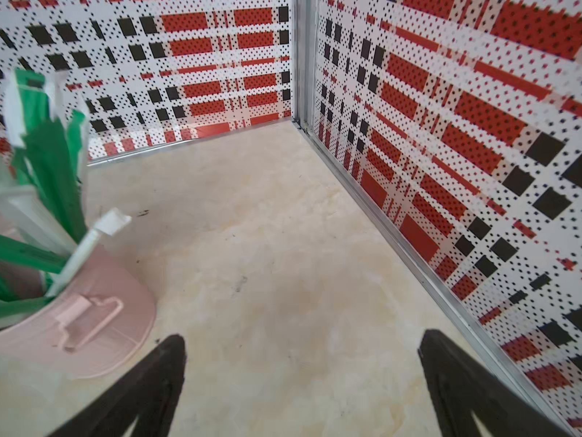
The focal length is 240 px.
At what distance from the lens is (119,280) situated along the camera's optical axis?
8.84 inches

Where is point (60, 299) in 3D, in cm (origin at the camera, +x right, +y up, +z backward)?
(-16.1, -5.3, -17.9)

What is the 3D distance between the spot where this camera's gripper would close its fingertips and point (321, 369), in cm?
17.7

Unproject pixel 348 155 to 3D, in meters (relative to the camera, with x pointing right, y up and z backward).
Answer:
(0.117, 0.118, -0.485)

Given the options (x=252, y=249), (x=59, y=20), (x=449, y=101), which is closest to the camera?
(x=449, y=101)

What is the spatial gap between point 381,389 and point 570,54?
0.292 m

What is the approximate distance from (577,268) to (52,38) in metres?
0.674

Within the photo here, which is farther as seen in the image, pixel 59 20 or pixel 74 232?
pixel 59 20

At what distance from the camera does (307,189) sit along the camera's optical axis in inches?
15.93

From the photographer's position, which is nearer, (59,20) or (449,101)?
(449,101)

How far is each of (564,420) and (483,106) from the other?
320mm

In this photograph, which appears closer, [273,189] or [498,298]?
[498,298]

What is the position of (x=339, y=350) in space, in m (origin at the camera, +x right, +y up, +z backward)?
(0.052, -0.128, -0.256)

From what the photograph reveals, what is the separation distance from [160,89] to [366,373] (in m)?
0.531

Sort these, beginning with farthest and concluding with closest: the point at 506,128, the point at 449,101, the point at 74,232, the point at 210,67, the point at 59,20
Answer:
the point at 210,67
the point at 59,20
the point at 449,101
the point at 506,128
the point at 74,232

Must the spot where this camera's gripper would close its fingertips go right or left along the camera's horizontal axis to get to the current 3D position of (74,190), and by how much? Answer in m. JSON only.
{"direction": "left", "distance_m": 0.133}

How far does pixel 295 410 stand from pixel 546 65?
1.102ft

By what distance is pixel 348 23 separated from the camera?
14.26 inches

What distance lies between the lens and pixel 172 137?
520mm

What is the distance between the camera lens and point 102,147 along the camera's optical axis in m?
0.487

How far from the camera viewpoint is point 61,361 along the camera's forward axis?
0.208 metres

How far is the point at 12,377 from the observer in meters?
0.249

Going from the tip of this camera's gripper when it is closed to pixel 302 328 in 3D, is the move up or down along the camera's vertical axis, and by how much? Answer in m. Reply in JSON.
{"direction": "down", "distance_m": 0.063}

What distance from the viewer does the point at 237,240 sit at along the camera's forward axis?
1.124 ft

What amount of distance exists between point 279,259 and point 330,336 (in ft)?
0.352

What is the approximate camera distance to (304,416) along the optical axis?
22.3cm

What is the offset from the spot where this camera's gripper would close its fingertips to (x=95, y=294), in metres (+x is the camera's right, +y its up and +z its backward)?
(-0.157, -0.006, -0.102)
